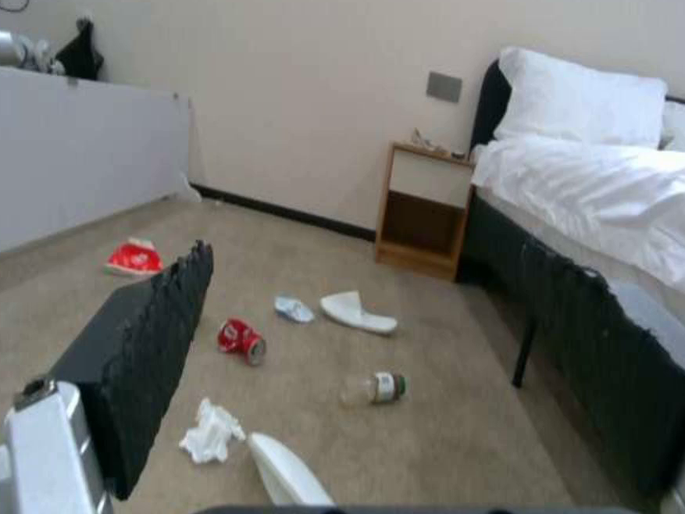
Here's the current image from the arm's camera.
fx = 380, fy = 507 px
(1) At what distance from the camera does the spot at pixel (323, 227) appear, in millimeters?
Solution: 2219 millimeters
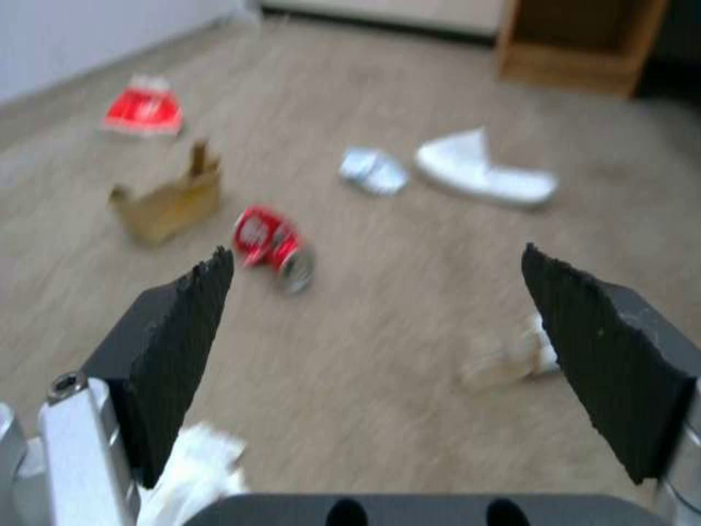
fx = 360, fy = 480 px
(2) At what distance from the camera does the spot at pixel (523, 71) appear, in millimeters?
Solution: 1168 millimeters
